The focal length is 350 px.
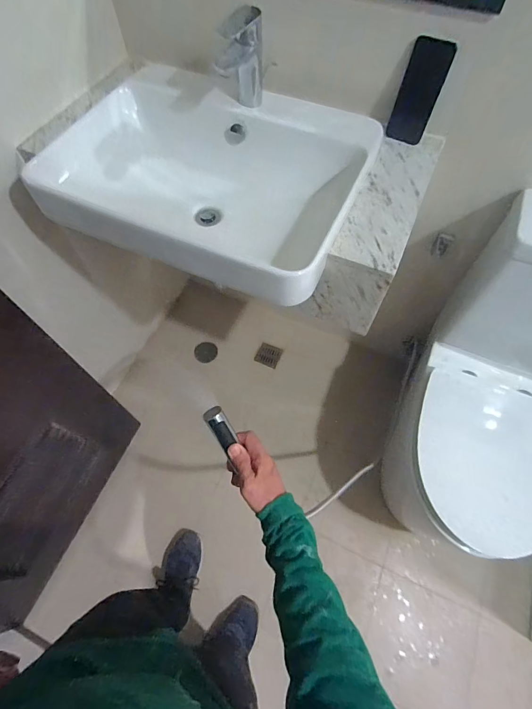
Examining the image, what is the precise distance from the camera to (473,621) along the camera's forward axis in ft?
3.65

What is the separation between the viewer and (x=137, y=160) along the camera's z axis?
0.80 metres

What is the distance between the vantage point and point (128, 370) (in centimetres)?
140.1

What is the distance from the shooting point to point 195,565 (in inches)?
43.84

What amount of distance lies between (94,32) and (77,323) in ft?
2.41

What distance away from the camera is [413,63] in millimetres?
671

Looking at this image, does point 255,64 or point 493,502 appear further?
point 493,502

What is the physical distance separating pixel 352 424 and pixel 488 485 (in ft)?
1.70

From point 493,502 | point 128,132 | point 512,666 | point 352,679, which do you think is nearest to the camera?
point 352,679

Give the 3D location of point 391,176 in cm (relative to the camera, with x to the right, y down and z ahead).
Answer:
(24.7, -35.1, 69.7)

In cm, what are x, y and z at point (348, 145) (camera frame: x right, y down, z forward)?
(16.8, -42.4, 71.8)

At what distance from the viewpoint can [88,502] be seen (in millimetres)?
1196

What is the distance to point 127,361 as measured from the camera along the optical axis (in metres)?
1.39

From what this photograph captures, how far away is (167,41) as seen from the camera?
939 mm

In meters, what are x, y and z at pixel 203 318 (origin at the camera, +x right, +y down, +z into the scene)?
(-0.273, -0.154, 1.533)

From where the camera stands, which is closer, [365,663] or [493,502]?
[365,663]

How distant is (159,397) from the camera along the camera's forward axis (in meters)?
1.35

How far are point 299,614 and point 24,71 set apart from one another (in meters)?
1.05

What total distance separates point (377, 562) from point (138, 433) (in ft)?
3.08

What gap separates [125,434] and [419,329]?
3.629ft

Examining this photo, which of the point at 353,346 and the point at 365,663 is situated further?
the point at 353,346

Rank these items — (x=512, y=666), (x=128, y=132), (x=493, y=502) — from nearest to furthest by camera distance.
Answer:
(x=128, y=132)
(x=493, y=502)
(x=512, y=666)

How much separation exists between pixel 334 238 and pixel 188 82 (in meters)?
0.52
